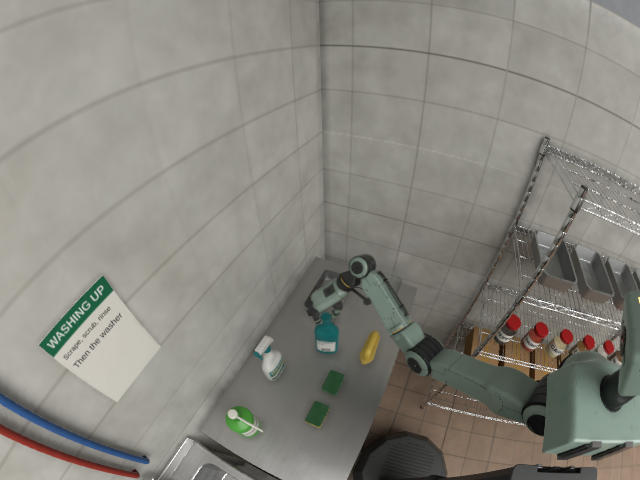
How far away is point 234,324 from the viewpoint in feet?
3.23

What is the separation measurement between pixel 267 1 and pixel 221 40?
0.800ft

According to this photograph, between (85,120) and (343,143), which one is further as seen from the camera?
(343,143)

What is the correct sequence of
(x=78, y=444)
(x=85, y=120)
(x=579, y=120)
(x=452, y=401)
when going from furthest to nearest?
(x=452, y=401) > (x=579, y=120) > (x=78, y=444) > (x=85, y=120)

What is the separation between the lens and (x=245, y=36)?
0.61 metres

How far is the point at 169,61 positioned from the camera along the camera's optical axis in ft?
1.46

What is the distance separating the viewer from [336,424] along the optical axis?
91.1cm

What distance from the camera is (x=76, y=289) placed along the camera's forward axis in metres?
0.39

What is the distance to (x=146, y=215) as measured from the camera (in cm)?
53.0

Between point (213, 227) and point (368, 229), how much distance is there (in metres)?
0.92

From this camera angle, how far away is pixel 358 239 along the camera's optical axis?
1.56m

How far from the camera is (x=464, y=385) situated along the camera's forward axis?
1.868ft

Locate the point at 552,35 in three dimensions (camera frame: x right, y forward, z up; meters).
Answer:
(0.812, 0.540, 0.714)

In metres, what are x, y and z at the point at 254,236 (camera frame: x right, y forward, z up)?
(-0.231, 0.968, 0.012)

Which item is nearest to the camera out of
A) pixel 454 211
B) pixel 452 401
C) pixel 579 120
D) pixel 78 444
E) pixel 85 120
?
pixel 85 120

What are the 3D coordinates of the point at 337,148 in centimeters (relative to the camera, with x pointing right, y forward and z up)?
(8.2, 125.9, 42.8)

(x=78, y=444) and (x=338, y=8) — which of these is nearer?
(x=78, y=444)

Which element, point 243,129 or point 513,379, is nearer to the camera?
point 513,379

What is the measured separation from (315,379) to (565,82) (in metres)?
1.53

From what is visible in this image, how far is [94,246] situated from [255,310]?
2.510 ft

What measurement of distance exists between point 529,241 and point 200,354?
147.0 cm

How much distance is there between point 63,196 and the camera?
336 mm

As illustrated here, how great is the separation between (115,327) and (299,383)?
78.0cm
